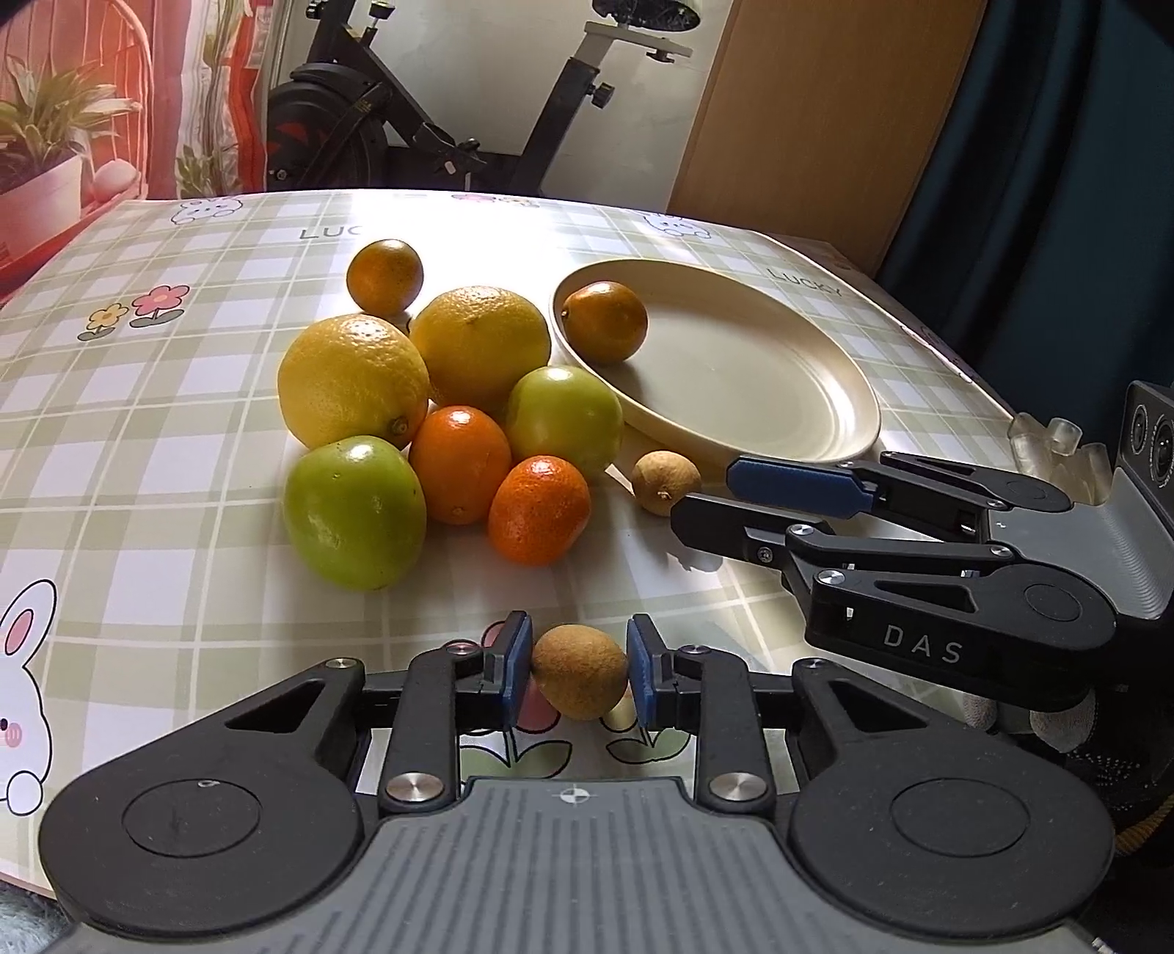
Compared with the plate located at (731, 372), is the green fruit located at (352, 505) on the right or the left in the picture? left
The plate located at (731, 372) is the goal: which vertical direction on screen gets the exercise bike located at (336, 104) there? down
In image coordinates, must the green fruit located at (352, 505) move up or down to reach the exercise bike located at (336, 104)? up
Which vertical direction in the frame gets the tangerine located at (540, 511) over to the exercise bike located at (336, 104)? up
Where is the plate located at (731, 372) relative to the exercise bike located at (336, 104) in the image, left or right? right
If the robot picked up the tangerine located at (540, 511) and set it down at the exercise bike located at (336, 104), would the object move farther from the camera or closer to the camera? farther
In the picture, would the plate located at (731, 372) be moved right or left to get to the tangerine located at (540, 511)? left
